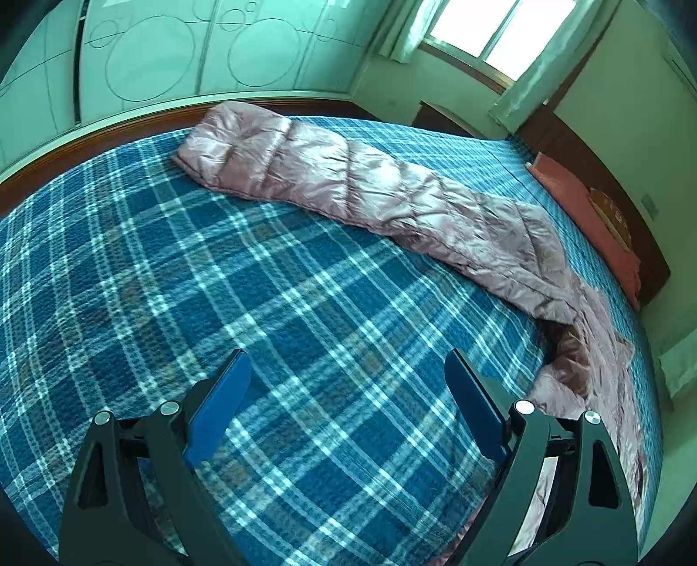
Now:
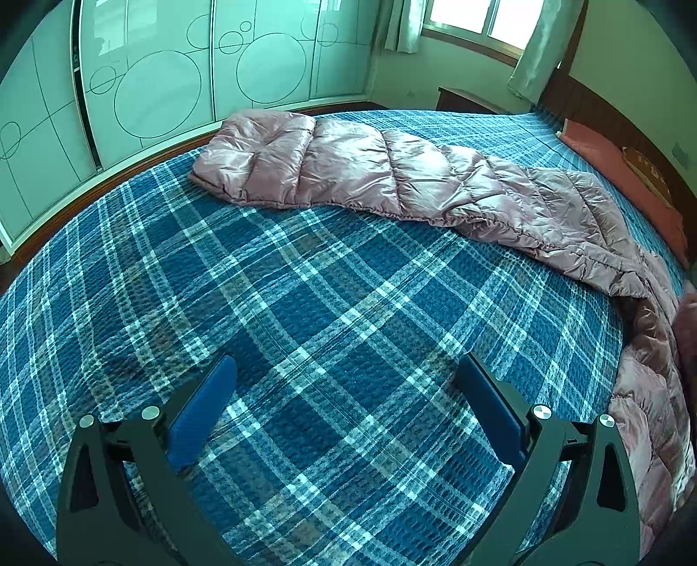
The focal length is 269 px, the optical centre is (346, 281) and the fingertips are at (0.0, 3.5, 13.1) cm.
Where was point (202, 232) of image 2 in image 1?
[176, 208]
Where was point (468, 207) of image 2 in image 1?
[406, 220]
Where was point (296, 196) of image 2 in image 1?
[260, 190]
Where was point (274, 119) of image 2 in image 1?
[254, 116]
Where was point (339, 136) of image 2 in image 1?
[308, 141]
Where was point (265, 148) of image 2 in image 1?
[241, 142]
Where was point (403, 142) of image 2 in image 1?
[364, 154]
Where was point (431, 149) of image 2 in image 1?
[389, 164]
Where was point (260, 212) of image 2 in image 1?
[227, 199]
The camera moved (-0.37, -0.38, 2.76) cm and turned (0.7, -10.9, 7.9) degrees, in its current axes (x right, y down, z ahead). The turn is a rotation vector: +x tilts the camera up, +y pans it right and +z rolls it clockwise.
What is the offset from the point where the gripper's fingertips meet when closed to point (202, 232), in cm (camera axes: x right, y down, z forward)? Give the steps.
Match in image 1: (176, 208)
Lens distortion: too large to triangulate
Depth by eye: about 13.5 cm
Right of the camera: about -8.2 cm
Down from the camera: about -2.8 cm
Offset = (right, down, depth) - fingertips = (-8.2, -2.8, 13.5) - (0.0, 3.5, 13.1) = (-8.2, -6.3, 0.4) cm
Between the fingers? no
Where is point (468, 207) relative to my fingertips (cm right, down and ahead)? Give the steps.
Match in image 1: (406, 220)
Lens distortion: too large to triangulate
Depth by eye: about 15.7 cm
Right of the camera: about 7.9 cm
Down from the camera: about -4.9 cm
Offset = (right, down, depth) - fingertips = (7.9, -4.9, 15.7) - (0.0, 3.5, 13.1) = (7.9, -8.4, 2.6) cm
Between the fingers? no
